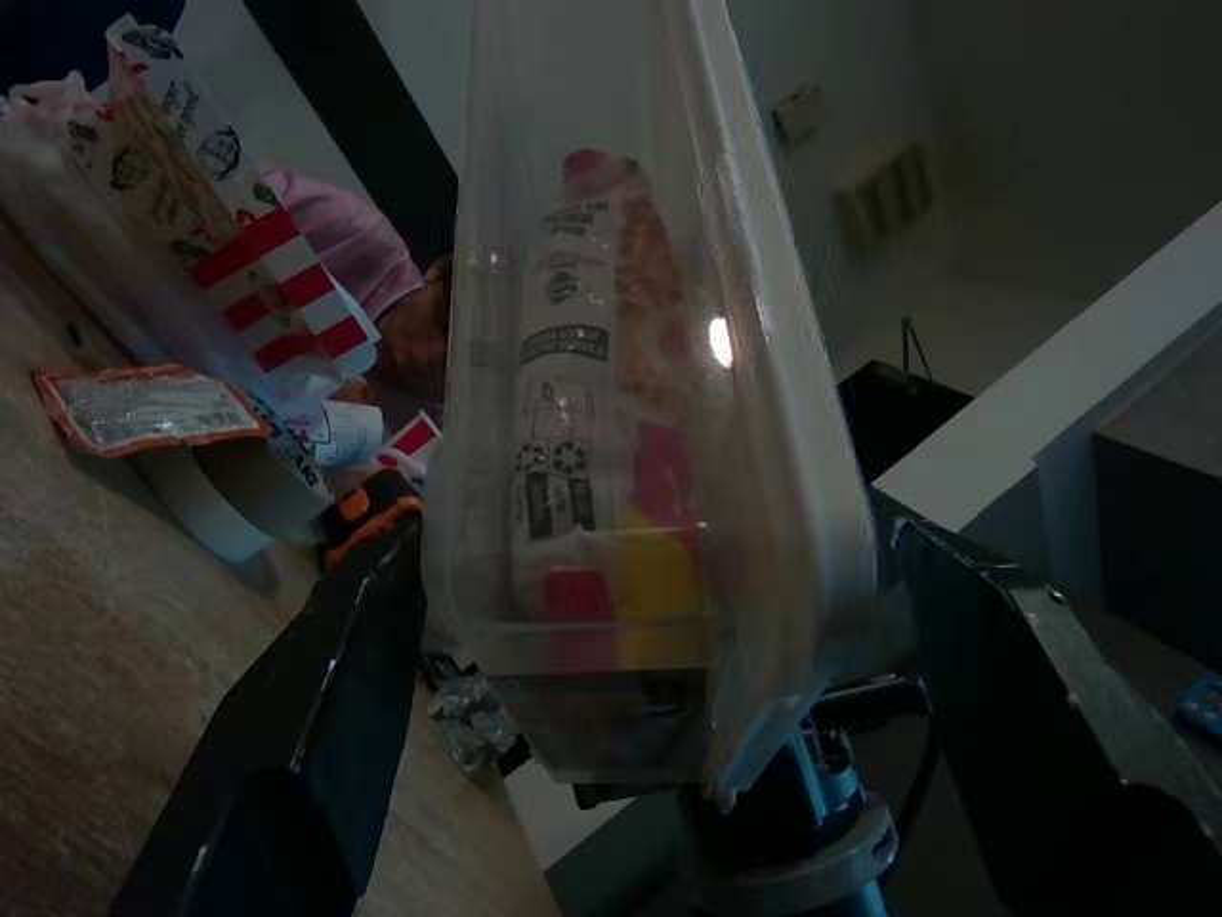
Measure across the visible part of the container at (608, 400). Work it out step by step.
Physical span: about 5.2 cm
Edges: (437, 452), (820, 337)
Apparent span = sqrt((820 - 437)^2 + (452 - 337)^2) = 400 px
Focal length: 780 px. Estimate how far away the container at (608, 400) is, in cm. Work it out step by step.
Distance = focal length * physical span / apparent span = 780 * 5.2 / 400 = 10.1 cm
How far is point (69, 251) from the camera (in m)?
0.400
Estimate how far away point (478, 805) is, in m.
0.541
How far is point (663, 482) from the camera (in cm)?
10.0
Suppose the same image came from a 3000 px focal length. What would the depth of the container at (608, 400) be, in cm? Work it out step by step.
Distance = focal length * physical span / apparent span = 3000 * 5.2 / 400 = 39.0 cm
